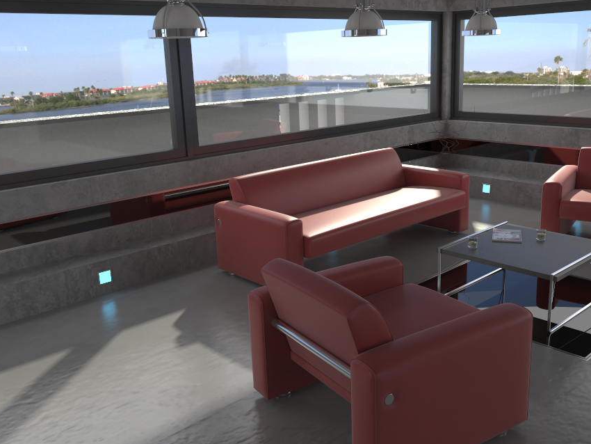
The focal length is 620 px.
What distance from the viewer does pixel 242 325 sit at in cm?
463

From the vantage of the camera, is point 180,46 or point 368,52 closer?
point 180,46

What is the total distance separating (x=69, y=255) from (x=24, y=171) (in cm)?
81

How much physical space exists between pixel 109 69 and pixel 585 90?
5529mm

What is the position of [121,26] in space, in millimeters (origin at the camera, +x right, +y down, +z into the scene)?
(-1562, -1756, 5542)

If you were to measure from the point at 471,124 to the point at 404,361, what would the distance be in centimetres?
646

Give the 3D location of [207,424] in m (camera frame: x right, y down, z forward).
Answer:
(-0.48, 1.10, 3.41)

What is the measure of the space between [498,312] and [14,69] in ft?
13.7

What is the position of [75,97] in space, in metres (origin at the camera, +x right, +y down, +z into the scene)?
(-1.91, -1.08, 5.38)

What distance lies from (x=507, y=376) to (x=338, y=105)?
501 centimetres

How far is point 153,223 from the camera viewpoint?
5933mm

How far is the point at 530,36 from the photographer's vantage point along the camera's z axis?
778 cm

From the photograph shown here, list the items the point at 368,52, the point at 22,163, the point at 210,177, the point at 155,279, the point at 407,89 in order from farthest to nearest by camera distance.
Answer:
the point at 407,89, the point at 368,52, the point at 210,177, the point at 155,279, the point at 22,163

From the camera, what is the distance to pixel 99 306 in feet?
16.8

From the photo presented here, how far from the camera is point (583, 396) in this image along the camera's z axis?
3494 millimetres

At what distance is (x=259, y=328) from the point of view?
3.44 m

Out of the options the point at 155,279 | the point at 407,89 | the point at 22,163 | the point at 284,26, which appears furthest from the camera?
the point at 407,89

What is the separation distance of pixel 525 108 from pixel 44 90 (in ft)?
19.3

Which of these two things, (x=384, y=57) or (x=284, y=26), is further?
(x=384, y=57)

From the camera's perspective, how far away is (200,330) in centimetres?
459

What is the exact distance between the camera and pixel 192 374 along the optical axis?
396 cm

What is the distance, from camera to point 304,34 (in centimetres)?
696
